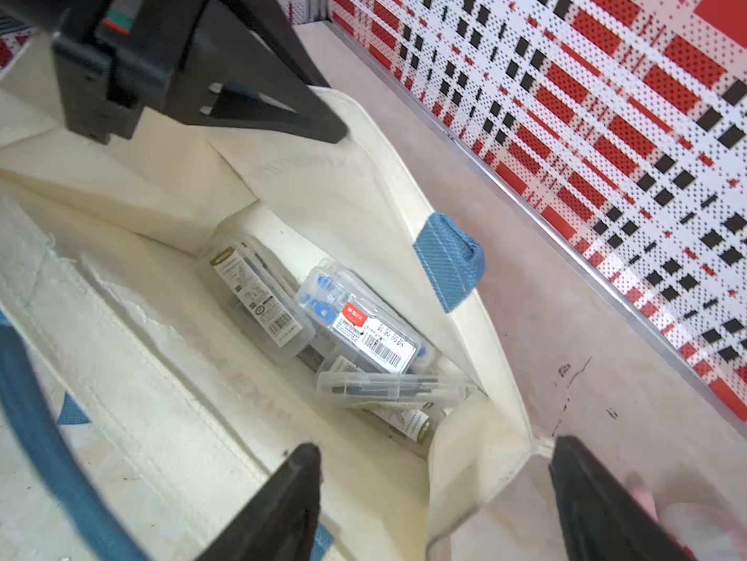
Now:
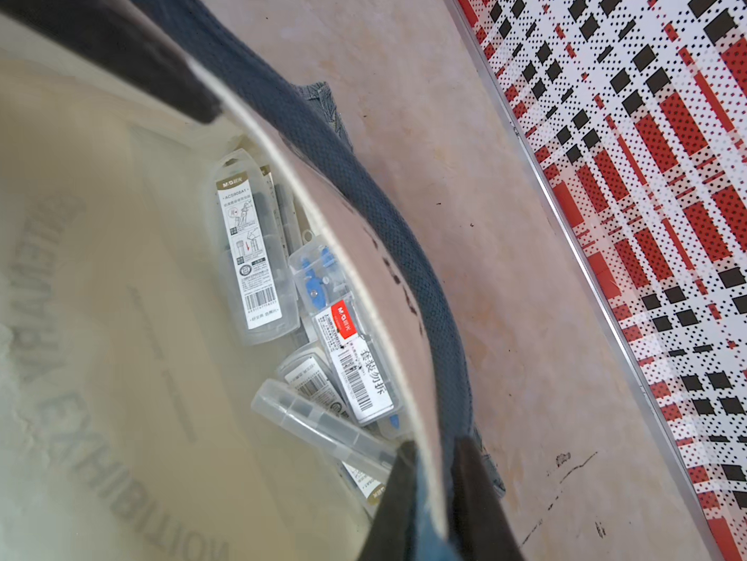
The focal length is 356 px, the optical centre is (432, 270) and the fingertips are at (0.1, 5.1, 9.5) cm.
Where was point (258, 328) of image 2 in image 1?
[287, 345]
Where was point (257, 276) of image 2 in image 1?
[271, 310]
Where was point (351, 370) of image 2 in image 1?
[375, 344]
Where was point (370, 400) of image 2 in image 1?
[397, 356]
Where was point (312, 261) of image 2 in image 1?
[312, 293]
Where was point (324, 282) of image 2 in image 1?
[328, 301]
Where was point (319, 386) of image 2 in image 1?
[354, 365]
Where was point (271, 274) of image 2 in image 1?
[282, 304]
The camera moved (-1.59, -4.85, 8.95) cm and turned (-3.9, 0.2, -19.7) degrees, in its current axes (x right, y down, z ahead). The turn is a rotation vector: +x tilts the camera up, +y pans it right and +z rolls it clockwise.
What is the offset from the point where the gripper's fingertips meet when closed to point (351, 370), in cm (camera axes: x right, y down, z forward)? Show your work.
In image 1: (375, 344)
Lens distortion: small
With the camera's turn undone = (375, 344) rotated by (3.9, -0.2, 19.7) degrees = (357, 296)
Parallax in y = 296 − 370 = -74 px
Pixels from centre = 296 − 270 = 26 px
Depth = (focal length × move down − pixels from centre × move ahead) ÷ parallax = (356 × (-4.85) − 26 × 8.95) ÷ (-74) = (-1726.6 − 232.7) ÷ (-74) = -1959.3 ÷ (-74) = 26.5 cm
Right of the camera ≈ -6.0 cm
Down from the camera ≈ 7.0 cm
From the fingertips = (right, down, depth) − fingertips = (-6.0, 7.0, 26.5) − (0.1, 5.1, 9.5) = (-6.1, 1.9, 17.0) cm
Between the fingers? no
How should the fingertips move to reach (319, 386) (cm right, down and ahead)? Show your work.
In image 1: (354, 365)
Lens distortion: small
With the camera's turn undone = (354, 365) rotated by (3.9, -0.2, 19.7) degrees = (331, 309)
Parallax in y = 309 − 386 = -77 px
Pixels from centre = 309 − 270 = 39 px
Depth = (focal length × move down − pixels from centre × move ahead) ÷ parallax = (356 × (-4.85) − 39 × 8.95) ÷ (-77) = (-1726.6 − 349.05) ÷ (-77) = -2075.65 ÷ (-77) = 27.0 cm
Right of the camera ≈ -8.6 cm
Down from the camera ≈ 8.2 cm
From the fingertips = (right, down, depth) − fingertips = (-8.6, 8.2, 27.0) − (0.1, 5.1, 9.5) = (-8.7, 3.1, 17.5) cm
Between the fingers? no
